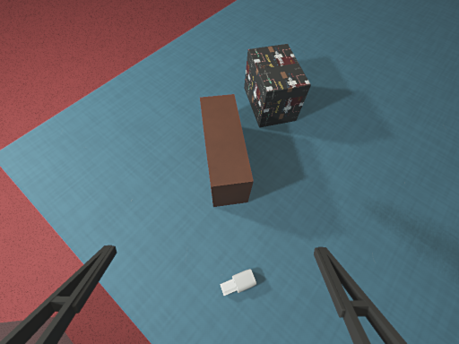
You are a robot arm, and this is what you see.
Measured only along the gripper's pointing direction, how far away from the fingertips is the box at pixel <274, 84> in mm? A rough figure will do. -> approx. 240mm
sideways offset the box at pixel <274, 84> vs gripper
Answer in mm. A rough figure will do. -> right 59mm
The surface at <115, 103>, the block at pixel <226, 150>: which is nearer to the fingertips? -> the block at pixel <226, 150>
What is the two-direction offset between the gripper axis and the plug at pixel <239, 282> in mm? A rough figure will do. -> right 16mm, down 132mm
